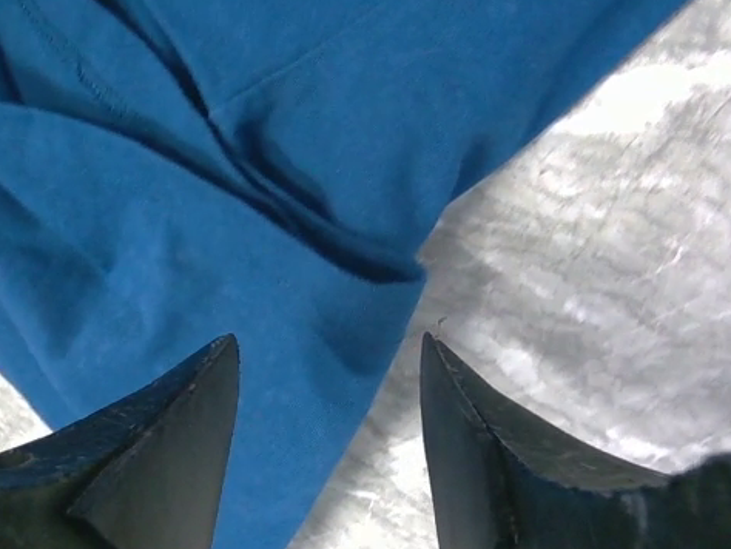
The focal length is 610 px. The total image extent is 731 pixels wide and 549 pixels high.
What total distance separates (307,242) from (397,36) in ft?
0.19

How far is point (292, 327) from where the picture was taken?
0.17 meters

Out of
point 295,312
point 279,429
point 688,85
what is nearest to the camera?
point 688,85

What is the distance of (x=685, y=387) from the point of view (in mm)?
171

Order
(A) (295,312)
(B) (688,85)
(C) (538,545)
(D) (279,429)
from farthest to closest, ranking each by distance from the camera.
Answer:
(D) (279,429) > (A) (295,312) > (B) (688,85) > (C) (538,545)

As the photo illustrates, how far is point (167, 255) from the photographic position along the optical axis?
7.33 inches

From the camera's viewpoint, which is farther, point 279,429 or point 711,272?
point 279,429

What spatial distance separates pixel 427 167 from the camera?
0.485 ft

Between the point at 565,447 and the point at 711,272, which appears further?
the point at 711,272

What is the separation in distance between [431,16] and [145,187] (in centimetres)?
9.8

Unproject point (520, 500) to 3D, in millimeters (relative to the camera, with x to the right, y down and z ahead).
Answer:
(16, 23, 62)

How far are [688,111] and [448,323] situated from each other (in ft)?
0.29

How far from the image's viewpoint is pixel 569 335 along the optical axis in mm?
178

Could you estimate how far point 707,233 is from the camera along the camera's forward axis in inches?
6.04

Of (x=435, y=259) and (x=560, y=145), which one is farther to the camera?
(x=435, y=259)

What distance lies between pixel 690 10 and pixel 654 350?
3.45 inches

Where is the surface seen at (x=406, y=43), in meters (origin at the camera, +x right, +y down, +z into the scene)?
(0.009, -0.054, 0.141)

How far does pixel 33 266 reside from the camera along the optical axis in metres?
0.21

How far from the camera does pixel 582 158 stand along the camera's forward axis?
0.16 meters

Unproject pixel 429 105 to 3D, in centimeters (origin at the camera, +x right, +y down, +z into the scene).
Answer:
(1.5, -3.9, 14.2)

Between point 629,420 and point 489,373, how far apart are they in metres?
0.04

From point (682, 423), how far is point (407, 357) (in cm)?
8.3

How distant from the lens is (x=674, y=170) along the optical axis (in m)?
0.15
